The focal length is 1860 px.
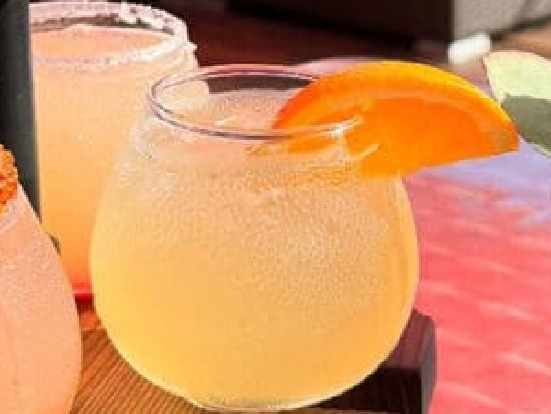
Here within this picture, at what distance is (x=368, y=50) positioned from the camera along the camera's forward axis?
396cm

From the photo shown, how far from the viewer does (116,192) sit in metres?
0.63

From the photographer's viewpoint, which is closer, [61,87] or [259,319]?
[259,319]

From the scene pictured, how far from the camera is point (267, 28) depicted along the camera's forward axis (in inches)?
165

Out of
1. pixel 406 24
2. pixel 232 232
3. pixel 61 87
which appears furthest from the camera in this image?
pixel 406 24

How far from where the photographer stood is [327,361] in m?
0.62

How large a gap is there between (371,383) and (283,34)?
3474 millimetres

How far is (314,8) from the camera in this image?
4111 millimetres

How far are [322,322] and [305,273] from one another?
17 mm

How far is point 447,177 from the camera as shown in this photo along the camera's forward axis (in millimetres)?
1122

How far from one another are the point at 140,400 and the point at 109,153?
13cm

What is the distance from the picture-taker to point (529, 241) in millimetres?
1023

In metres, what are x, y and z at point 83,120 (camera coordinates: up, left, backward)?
(0.03, 0.08, -0.73)

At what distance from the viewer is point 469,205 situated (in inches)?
42.5

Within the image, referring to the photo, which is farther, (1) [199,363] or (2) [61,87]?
(2) [61,87]

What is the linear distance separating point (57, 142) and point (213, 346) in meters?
0.16

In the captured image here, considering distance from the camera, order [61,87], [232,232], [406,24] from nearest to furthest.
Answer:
[232,232] < [61,87] < [406,24]

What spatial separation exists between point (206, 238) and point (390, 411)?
13cm

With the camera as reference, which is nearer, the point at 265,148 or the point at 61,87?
the point at 265,148

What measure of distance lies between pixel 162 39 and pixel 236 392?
20 cm

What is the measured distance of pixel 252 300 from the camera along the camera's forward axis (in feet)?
1.99

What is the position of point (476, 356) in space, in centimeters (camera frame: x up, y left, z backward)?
(-7, -10, -89)

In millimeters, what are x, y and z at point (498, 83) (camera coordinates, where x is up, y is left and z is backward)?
(39, -71, -597)
